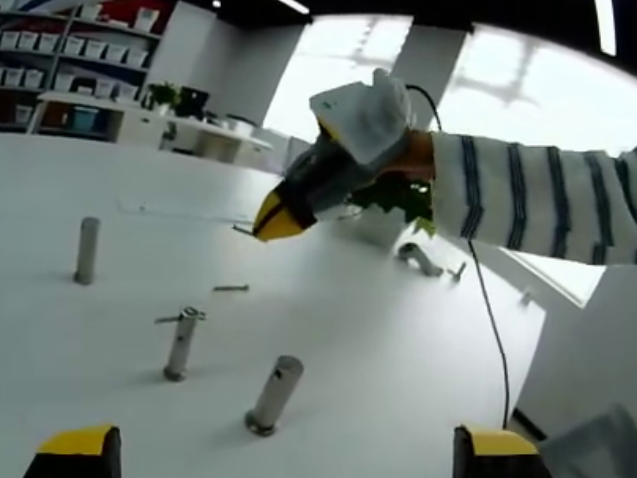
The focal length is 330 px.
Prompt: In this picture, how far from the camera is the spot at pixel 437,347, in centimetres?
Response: Seen from the camera, the spot at pixel 437,347 lies at a depth of 49.5 centimetres.

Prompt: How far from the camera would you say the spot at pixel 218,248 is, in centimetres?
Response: In camera coordinates, the spot at pixel 218,248 has a depth of 48.9 centimetres.

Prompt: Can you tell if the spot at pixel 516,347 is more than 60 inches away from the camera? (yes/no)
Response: no

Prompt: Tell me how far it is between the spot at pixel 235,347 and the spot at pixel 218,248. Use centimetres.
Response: Between the spot at pixel 235,347 and the spot at pixel 218,248, the distance is 22.4 centimetres.

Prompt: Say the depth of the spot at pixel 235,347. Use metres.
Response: Along the camera's viewing axis, the spot at pixel 235,347 is 0.297 metres out.

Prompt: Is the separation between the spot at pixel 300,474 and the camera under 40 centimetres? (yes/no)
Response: yes

